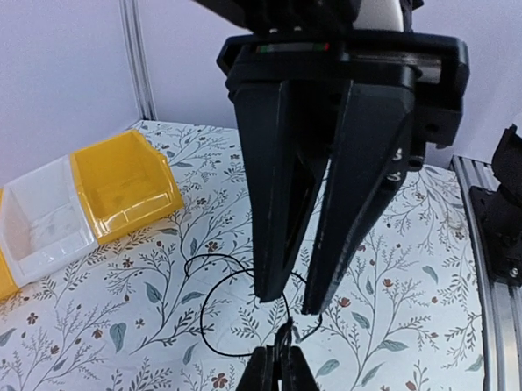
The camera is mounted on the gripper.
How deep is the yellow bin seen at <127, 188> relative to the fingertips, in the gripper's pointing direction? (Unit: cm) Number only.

34.3

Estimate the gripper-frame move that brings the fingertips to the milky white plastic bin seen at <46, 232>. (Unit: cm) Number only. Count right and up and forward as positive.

[-34.7, -10.2, 24.2]

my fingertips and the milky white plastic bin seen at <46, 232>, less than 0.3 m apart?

no

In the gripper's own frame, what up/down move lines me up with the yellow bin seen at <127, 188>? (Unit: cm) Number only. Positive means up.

-7.5

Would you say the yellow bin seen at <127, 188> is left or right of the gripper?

left

